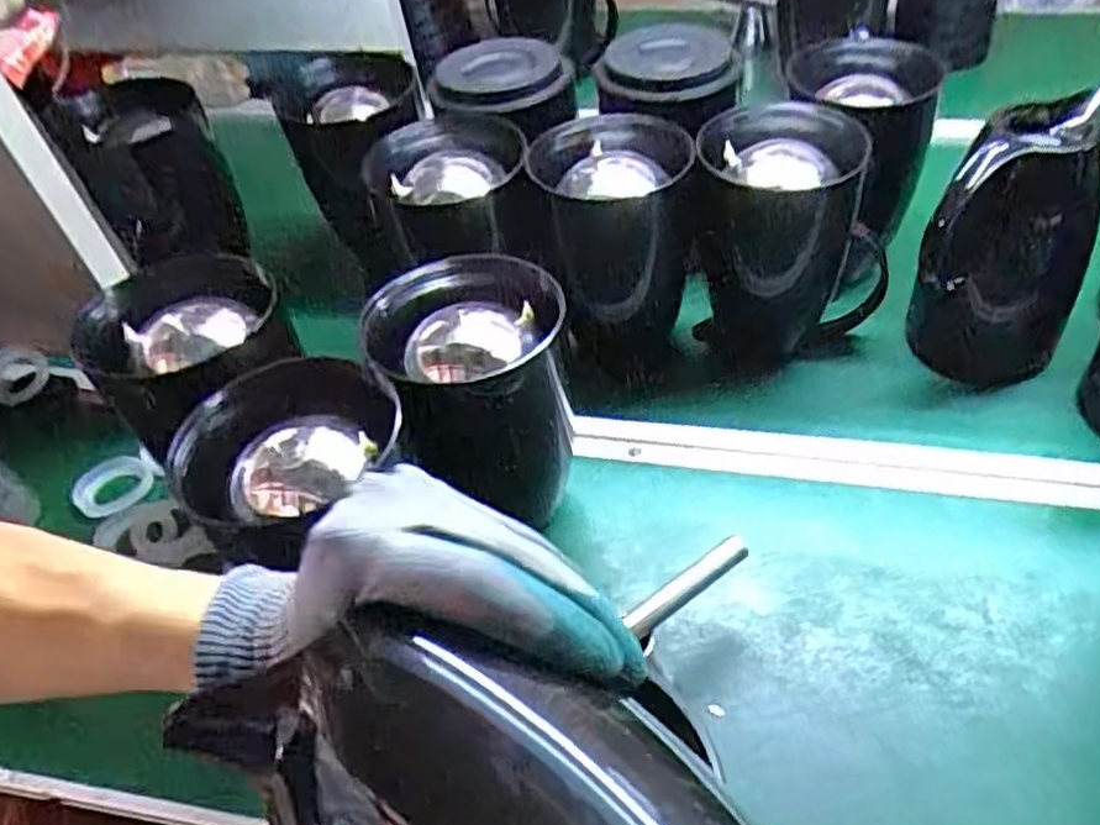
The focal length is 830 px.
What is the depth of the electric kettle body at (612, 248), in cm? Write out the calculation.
Endpoints: (624, 113), (617, 379)
True size ≈ 23.6 cm
Apparent size = √((624 − 617)² + (379 − 113)²) = 266 px
Distance = focal length × true size ÷ apparent size = 830 × 23.6 ÷ 266 = 73.6 cm
